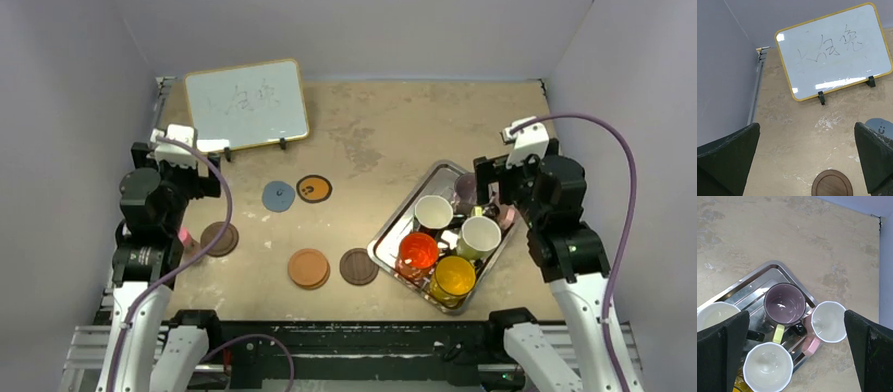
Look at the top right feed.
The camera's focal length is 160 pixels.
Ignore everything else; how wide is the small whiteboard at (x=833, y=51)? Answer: It's about 211mm across.
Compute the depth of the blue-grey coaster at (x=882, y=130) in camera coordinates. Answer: It's roughly 395mm from the lens.
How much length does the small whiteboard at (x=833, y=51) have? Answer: I'd put the small whiteboard at (x=833, y=51) at 297mm.
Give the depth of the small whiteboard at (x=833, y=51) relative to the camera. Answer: About 450mm from the camera.
